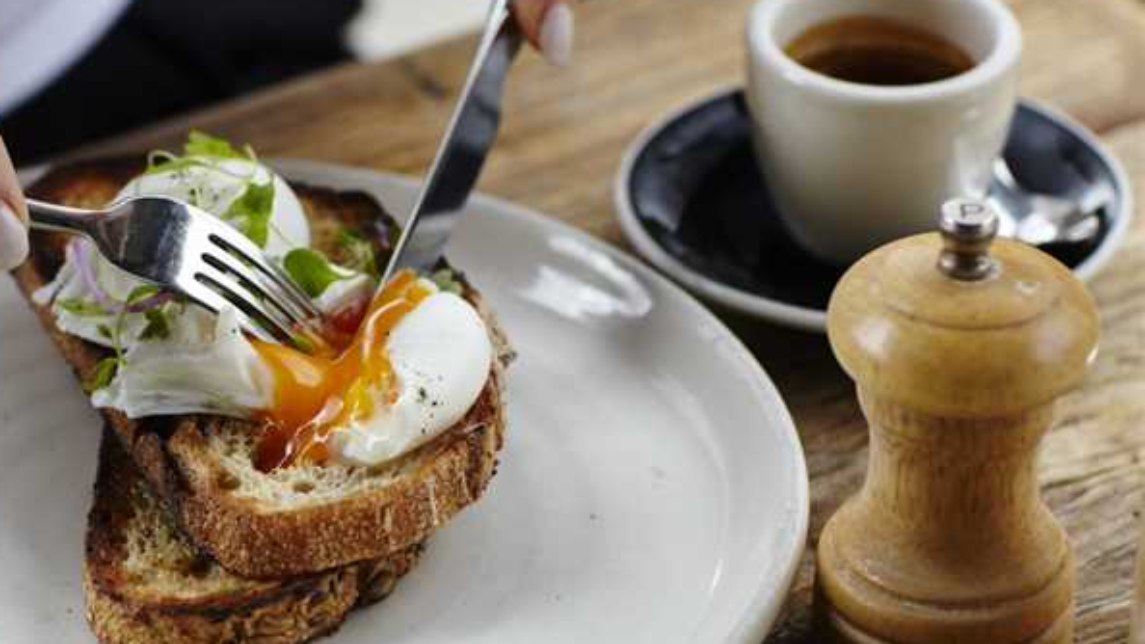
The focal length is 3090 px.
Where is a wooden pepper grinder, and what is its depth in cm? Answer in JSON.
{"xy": [953, 473], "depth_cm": 62.1}
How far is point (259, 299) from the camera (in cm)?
69.7
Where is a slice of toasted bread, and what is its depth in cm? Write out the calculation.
Pixel: (226, 444)
Edges: (37, 240), (419, 540)
Size in the image = √((419 − 37)² + (540 − 240)²) = 486 px
Physical size ≈ 10.7 cm
Distance from the camera = focal length × physical size ÷ size in the image = 3090 × 10.7 ÷ 486 = 68.0 cm
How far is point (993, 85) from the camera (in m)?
0.753
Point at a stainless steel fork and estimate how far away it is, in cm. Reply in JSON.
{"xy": [174, 257], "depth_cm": 69.3}
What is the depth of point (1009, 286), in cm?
60.4
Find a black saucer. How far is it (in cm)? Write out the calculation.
Pixel: (746, 236)
Edges: (619, 220), (1128, 189)
Size in the image = √((1128 − 619)² + (220 − 189)²) = 510 px
Physical size ≈ 13.2 cm
Distance from the camera = focal length × physical size ÷ size in the image = 3090 × 13.2 ÷ 510 = 80.0 cm
